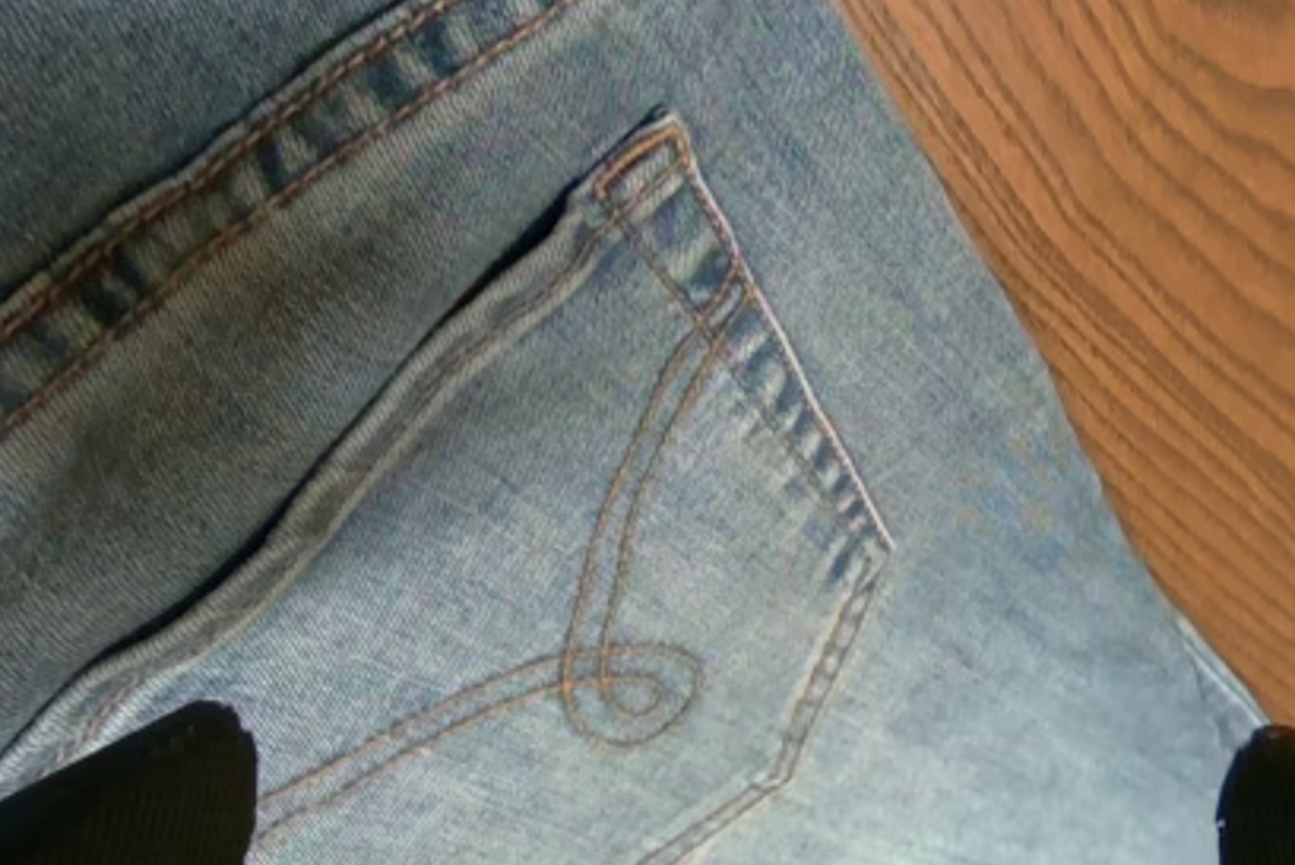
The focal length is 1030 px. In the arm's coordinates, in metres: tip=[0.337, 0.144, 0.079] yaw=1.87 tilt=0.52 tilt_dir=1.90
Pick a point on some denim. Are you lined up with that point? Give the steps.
Denim: at (384, 369)
Spot straight below the gripper: (458, 399)
Gap right in the image ≈ -0.011 m
Gap up in the image ≈ 0.008 m
Image right, in the arm's axes = (cos(yaw), sin(yaw)) = (cos(1.87), sin(1.87)) = (-0.295, 0.956)
Image up, in the arm's axes = (-sin(yaw), cos(yaw)) = (-0.956, -0.295)
Move = gap right · image right + gap up · image up = -0.011 · (-0.295, 0.956) + 0.008 · (-0.956, -0.295) = (-0.004, -0.013) m
Goal = tip + move = (0.337, 0.144) + (-0.004, -0.013) = (0.333, 0.131) m
Length of the move = √((-0.004)² + (-0.013)²) = 0.014 m
Lined up (within 0.02 m)? 0.014 < 0.02, so yes
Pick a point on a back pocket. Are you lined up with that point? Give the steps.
Back pocket: at (520, 644)
Spot straight below the gripper: (458, 399)
Gap right in the image ≈ 0.006 m
Gap up in the image ≈ -0.052 m
Image right, in the arm's axes = (cos(yaw), sin(yaw)) = (cos(1.87), sin(1.87)) = (-0.295, 0.956)
Image up, in the arm's axes = (-sin(yaw), cos(yaw)) = (-0.956, -0.295)
Move = gap right · image right + gap up · image up = 0.006 · (-0.295, 0.956) + (-0.052) · (-0.956, -0.295) = (0.048, 0.021) m
Goal = tip + move = (0.337, 0.144) + (0.048, 0.021) = (0.385, 0.165) m
Length of the move = √(0.048² + 0.021²) = 0.052 m
Lined up (within 0.02 m)? 0.052 ≥ 0.02, so no
